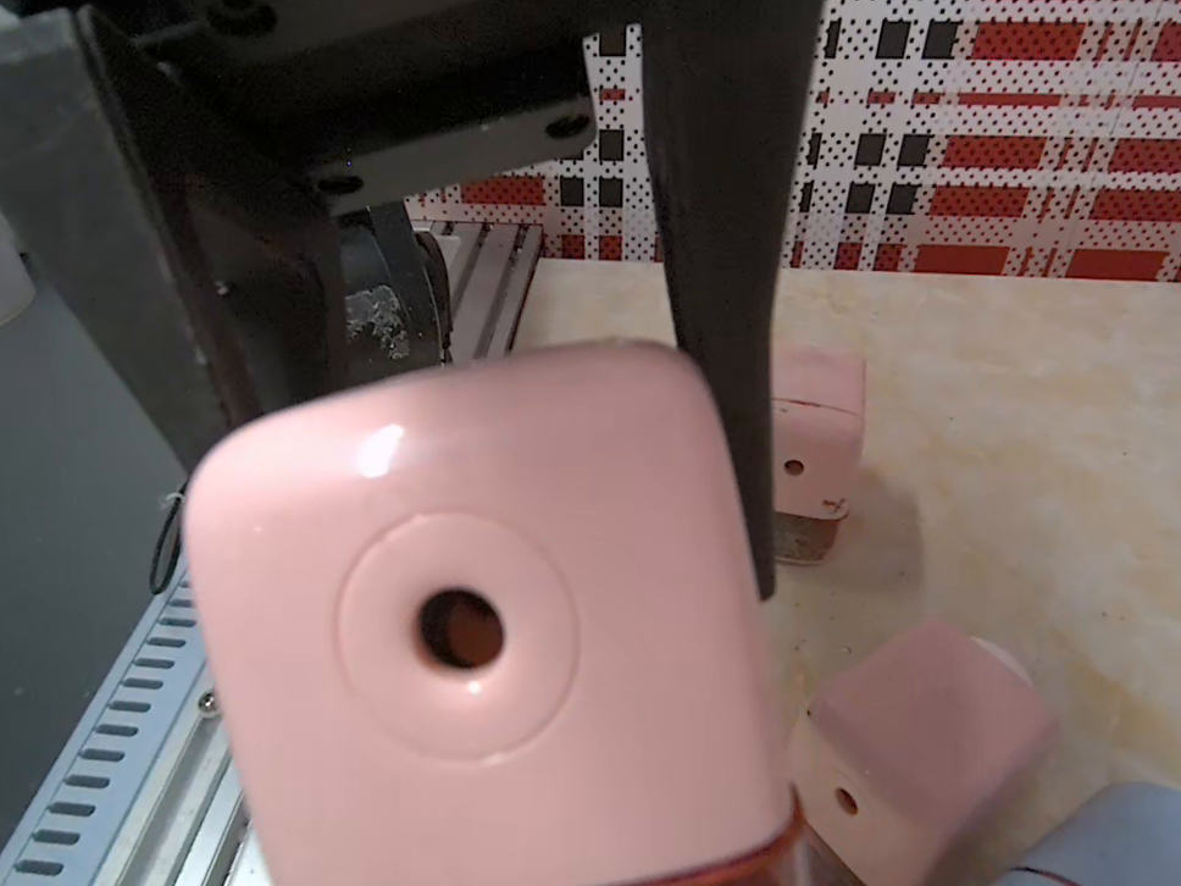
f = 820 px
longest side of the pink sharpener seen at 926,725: 0.081 metres
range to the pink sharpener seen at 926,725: 0.249 metres
